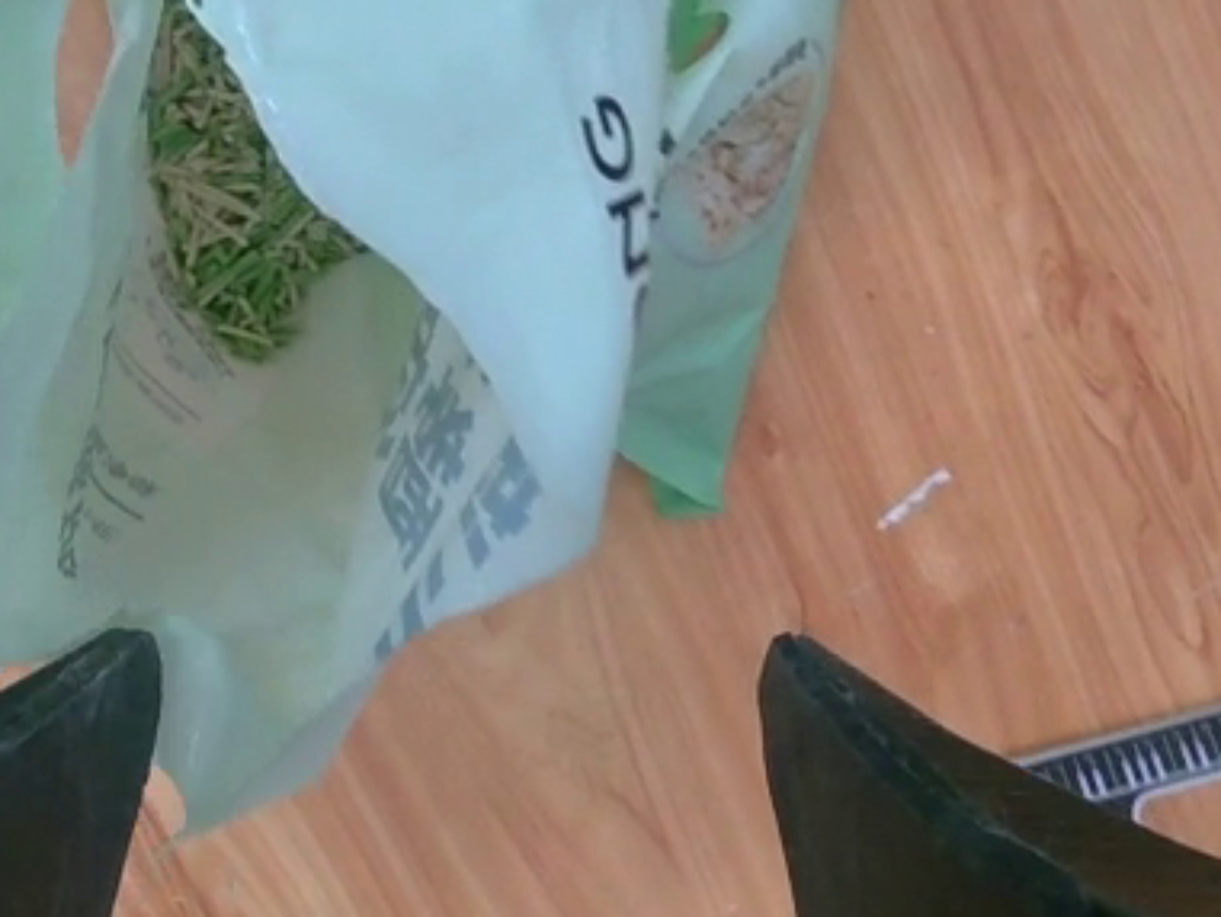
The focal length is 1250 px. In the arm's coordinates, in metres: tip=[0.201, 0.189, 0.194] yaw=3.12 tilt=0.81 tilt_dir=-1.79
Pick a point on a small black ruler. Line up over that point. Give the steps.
Small black ruler: at (1164, 745)
Where the gripper would land: (342, 525)
Error right in the picture ≈ 0.242 m
Error up in the picture ≈ -0.069 m
Picture right, in the arm's axes = (cos(yaw), sin(yaw)) = (cos(3.12), sin(3.12)) = (-1.000, 0.022)
Picture up, in the arm's axes = (-sin(yaw), cos(yaw)) = (-0.022, -1.000)
Move = error right × picture right + error up × picture up = 0.242 × (-1.000, 0.022) + (-0.069) × (-0.022, -1.000) = (-0.240, 0.074) m
New position = tip + move = (0.201, 0.189) + (-0.240, 0.074) = (-0.039, 0.263) m
Distance to move = √((-0.240)² + 0.074²) = 0.251 m
Lined up already (within 0.02 m)? 0.251 ≥ 0.02, so no
